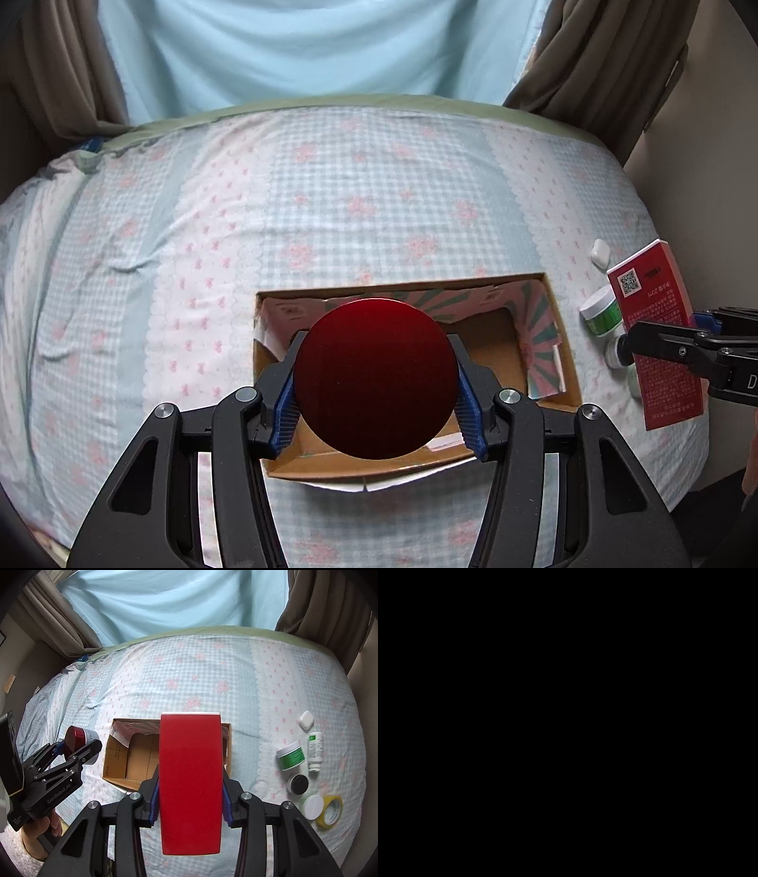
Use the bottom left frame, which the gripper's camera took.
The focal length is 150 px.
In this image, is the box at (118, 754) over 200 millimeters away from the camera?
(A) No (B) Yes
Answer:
B
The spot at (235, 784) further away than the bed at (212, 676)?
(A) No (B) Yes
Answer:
A
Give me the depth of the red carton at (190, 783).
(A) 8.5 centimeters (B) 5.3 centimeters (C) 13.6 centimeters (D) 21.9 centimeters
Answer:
A
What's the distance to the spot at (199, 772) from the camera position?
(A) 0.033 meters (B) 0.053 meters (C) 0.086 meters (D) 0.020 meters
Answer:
C
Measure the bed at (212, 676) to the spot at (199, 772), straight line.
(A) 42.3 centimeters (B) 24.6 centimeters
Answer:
A
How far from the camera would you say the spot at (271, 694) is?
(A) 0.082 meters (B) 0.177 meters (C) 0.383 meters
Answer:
C
